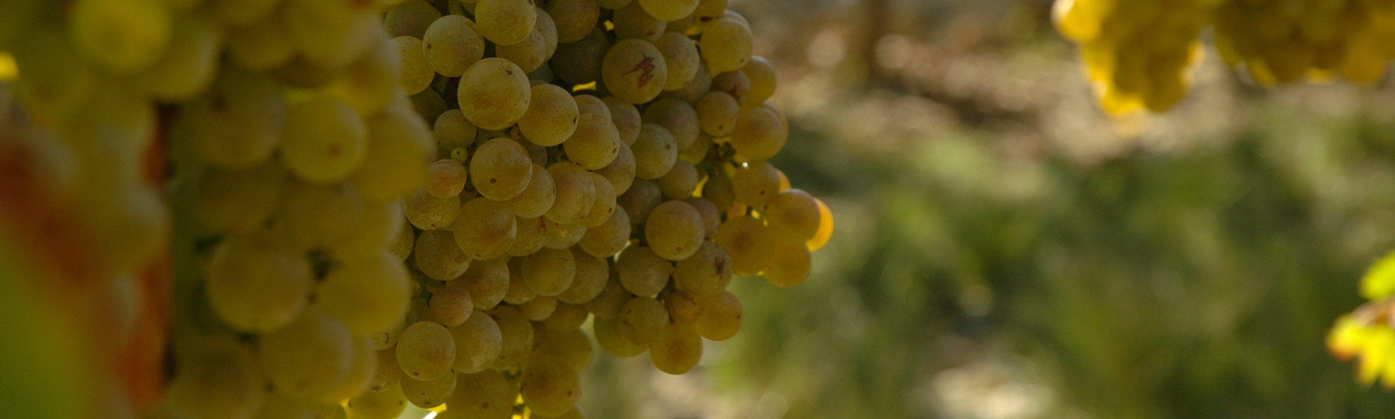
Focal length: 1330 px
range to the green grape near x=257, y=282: 18.2 centimeters
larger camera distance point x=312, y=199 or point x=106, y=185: Point x=312, y=199
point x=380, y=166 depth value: 19.4 centimeters
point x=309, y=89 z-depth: 19.0 centimeters
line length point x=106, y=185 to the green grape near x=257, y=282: 2.6 centimeters
